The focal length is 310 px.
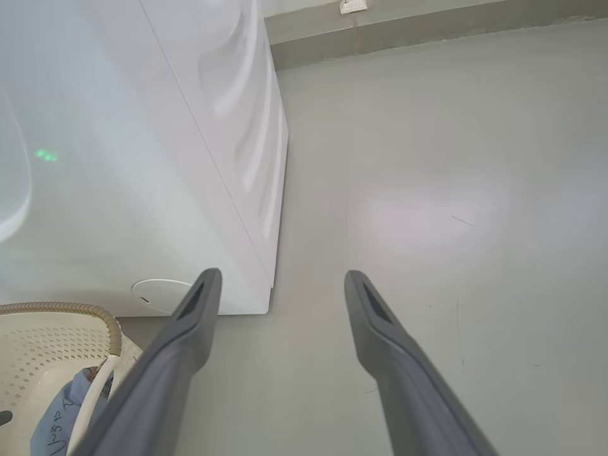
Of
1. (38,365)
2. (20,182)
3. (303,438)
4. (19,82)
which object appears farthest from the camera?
(38,365)

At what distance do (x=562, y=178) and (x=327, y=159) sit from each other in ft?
1.194

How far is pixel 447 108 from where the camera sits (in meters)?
0.648

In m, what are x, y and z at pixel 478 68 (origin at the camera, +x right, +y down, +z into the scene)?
(0.398, -0.364, 0.729)

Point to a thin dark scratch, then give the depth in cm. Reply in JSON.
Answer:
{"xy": [463, 220], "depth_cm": 46.2}

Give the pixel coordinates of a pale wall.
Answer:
(297, 3)

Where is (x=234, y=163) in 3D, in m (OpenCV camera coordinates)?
(-0.073, -0.067, 0.317)

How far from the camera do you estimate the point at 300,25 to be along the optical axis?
0.851 m

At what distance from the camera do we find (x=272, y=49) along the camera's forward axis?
2.635 feet

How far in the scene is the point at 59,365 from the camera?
0.414 metres

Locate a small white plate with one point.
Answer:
(353,7)

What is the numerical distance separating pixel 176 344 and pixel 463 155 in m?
0.589

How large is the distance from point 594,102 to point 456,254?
0.438 meters

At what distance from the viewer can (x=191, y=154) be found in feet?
0.743

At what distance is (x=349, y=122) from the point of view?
67.4cm

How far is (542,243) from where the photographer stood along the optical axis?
1.370 ft

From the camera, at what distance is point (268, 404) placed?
1.129ft

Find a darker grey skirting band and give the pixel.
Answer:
(406, 35)

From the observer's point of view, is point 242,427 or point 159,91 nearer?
point 159,91

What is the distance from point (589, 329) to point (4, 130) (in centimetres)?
56.9

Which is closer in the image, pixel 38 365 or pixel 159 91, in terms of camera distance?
pixel 159 91
